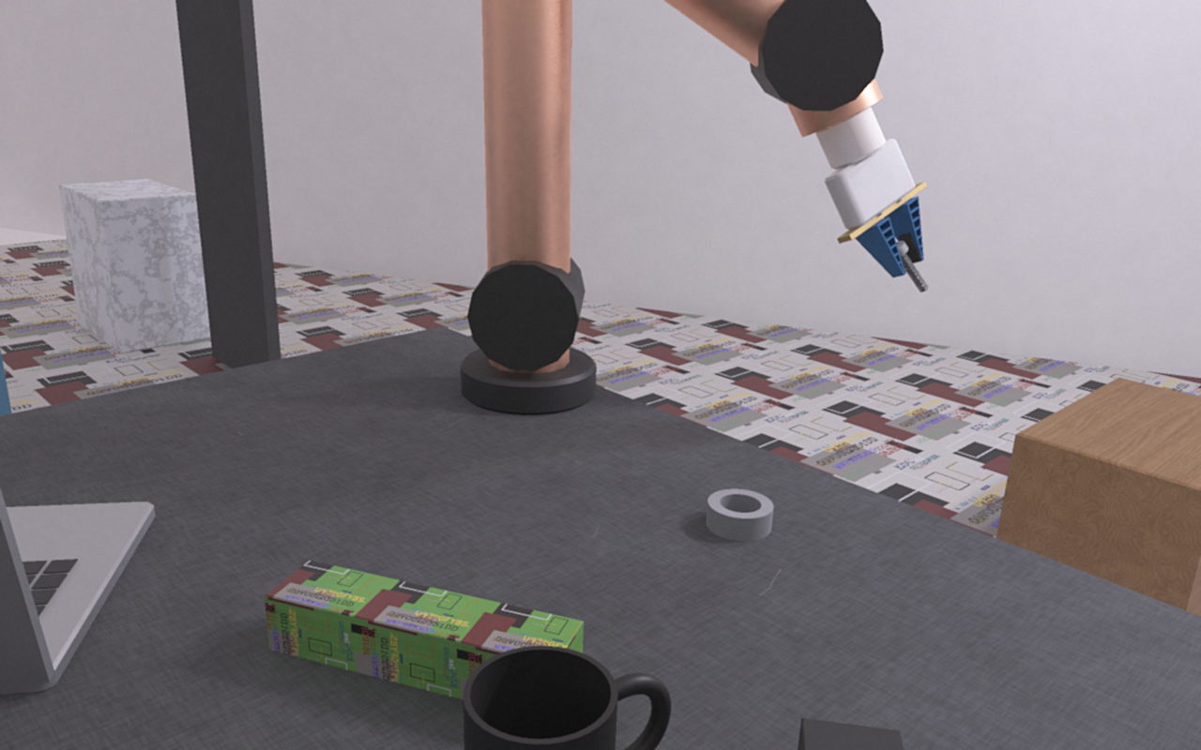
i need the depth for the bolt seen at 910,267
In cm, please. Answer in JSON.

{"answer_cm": 95}

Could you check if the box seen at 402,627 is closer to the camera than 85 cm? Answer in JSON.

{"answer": true}

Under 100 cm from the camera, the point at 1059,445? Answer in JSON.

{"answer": false}

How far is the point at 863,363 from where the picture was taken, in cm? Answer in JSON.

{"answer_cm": 312}

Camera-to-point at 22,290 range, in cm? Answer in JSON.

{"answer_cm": 365}

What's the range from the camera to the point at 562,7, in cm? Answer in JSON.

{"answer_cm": 87}

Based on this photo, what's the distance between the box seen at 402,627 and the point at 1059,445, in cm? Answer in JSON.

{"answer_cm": 152}

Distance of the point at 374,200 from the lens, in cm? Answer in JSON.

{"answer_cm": 397}

